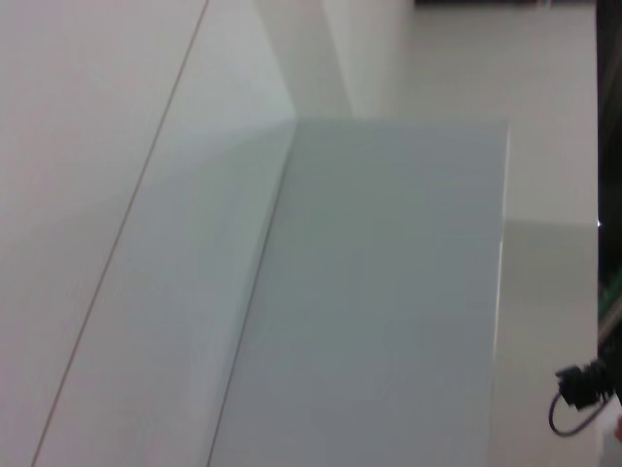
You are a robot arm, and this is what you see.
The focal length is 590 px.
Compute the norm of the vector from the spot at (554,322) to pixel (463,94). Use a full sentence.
Taking depth into account, the spot at (554,322) and pixel (463,94) are 0.93 m apart.
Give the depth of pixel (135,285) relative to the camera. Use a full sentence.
The camera depth at pixel (135,285) is 0.64 m.
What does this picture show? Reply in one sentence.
A blurry view of smooth, pale white and grey panels with thin seams between them, and a small black object with a thin dark loop near the right edge.
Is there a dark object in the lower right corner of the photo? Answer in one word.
Yes
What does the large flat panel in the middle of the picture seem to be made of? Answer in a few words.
Smooth plastic or painted board
